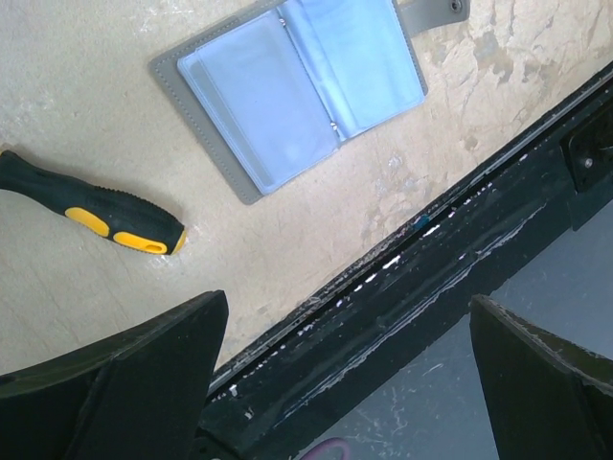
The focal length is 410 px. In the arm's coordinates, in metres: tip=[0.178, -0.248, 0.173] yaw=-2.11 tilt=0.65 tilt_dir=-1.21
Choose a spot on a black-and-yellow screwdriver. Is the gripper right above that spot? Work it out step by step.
Black-and-yellow screwdriver: pixel (124, 218)
Where the gripper would land: (255, 195)
Gap right in the image ≈ -0.079 m
Gap up in the image ≈ 0.001 m
Image right, in the arm's axes = (cos(yaw), sin(yaw)) = (cos(-2.11), sin(-2.11)) = (-0.513, -0.858)
Image up, in the arm's axes = (-sin(yaw), cos(yaw)) = (0.858, -0.513)
Move = gap right * image right + gap up * image up = -0.079 * (-0.513, -0.858) + 0.001 * (0.858, -0.513) = (0.041, 0.067) m
Goal = tip + move = (0.178, -0.248) + (0.041, 0.067) = (0.219, -0.181) m
Distance to move = sqrt(0.041^2 + 0.067^2) = 0.079 m
Lined up (within 0.02 m)? 0.079 >= 0.02, so no
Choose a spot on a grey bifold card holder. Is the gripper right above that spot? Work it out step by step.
Grey bifold card holder: pixel (298, 74)
Where the gripper would land: (255, 195)
Gap right in the image ≈ 0.031 m
Gap up in the image ≈ 0.078 m
Image right, in the arm's axes = (cos(yaw), sin(yaw)) = (cos(-2.11), sin(-2.11)) = (-0.513, -0.858)
Image up, in the arm's axes = (-sin(yaw), cos(yaw)) = (0.858, -0.513)
Move = gap right * image right + gap up * image up = 0.031 * (-0.513, -0.858) + 0.078 * (0.858, -0.513) = (0.051, -0.067) m
Goal = tip + move = (0.178, -0.248) + (0.051, -0.067) = (0.229, -0.315) m
Distance to move = sqrt(0.051^2 + (-0.067)^2) = 0.084 m
Lined up (within 0.02 m)? 0.084 >= 0.02, so no
